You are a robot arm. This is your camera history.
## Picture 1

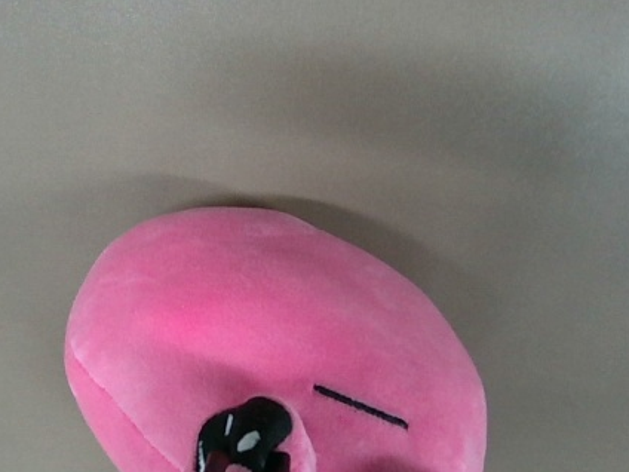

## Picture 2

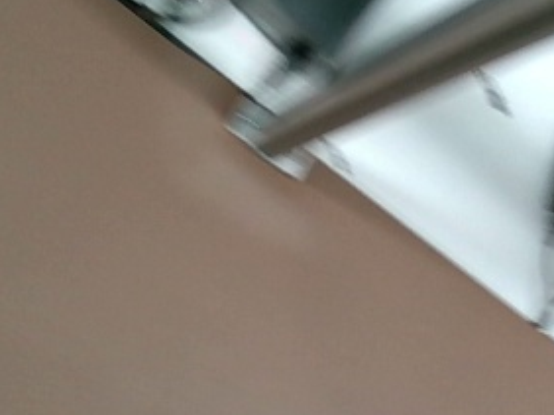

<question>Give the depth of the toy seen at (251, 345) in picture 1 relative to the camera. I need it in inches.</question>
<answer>7.4 inches</answer>
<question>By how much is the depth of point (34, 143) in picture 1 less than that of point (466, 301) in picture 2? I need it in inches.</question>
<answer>24.0 inches</answer>
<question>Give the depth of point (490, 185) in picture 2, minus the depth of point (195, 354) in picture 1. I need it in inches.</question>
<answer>29.1 inches</answer>
